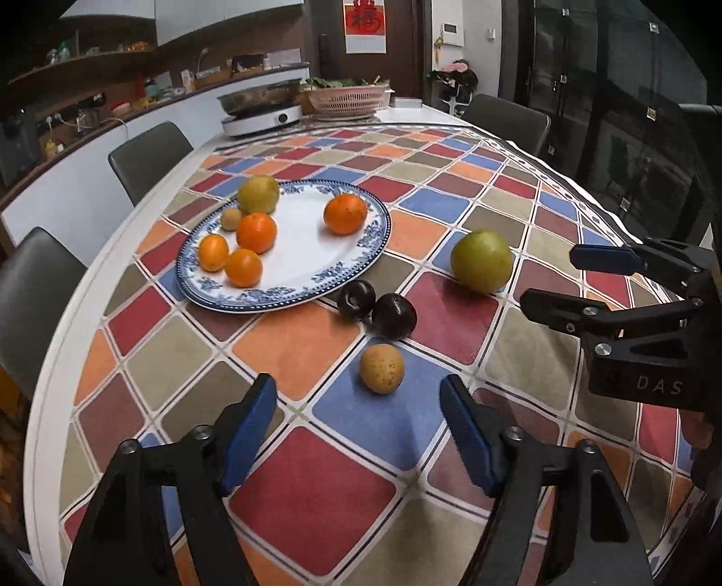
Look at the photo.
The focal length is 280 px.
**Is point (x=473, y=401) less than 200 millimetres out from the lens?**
Yes

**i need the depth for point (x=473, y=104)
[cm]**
71.1 centimetres

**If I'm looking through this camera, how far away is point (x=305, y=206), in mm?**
301 millimetres

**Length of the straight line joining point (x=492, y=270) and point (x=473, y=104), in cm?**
91.0 centimetres

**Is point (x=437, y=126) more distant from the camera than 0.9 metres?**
No

